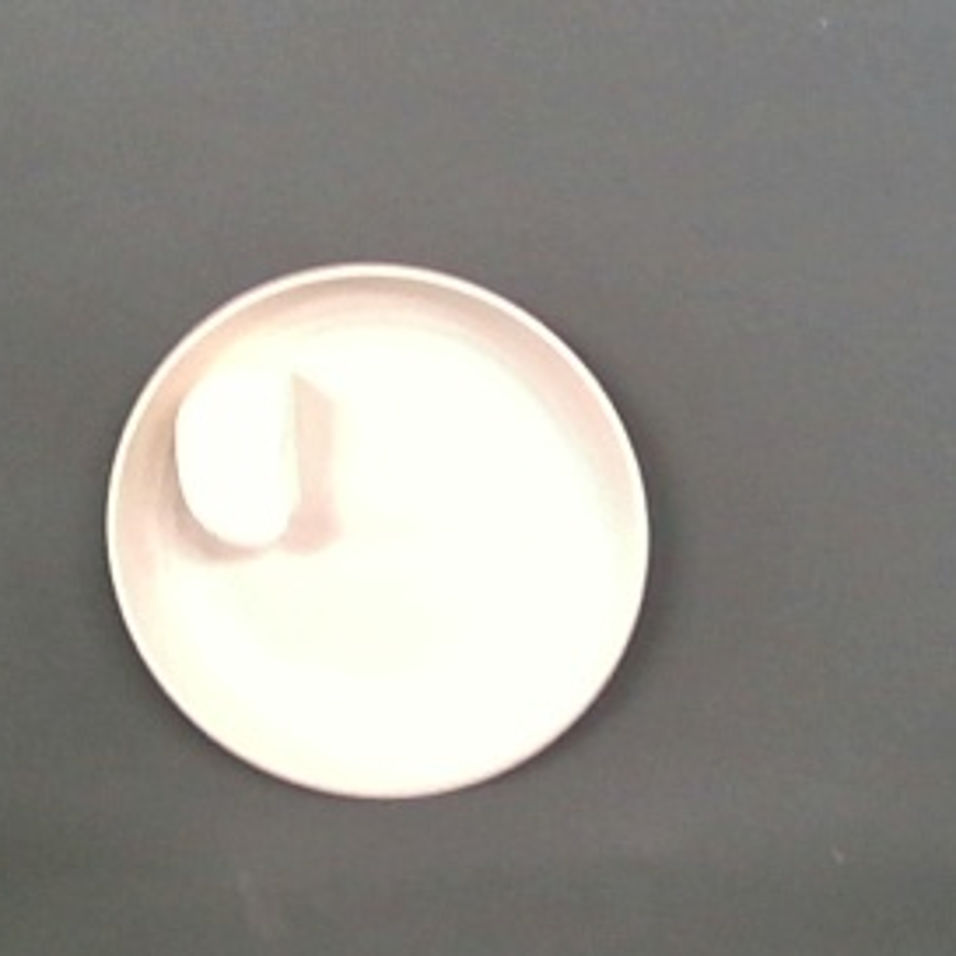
Please check if the plate at pixel x=407, y=611's width goes beyond 100 mm. Format: JSON
Answer:
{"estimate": true}
What's the depth of the plate at pixel x=407, y=611 in this frame? Give it in mm. Format: JSON
Answer:
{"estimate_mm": 517}
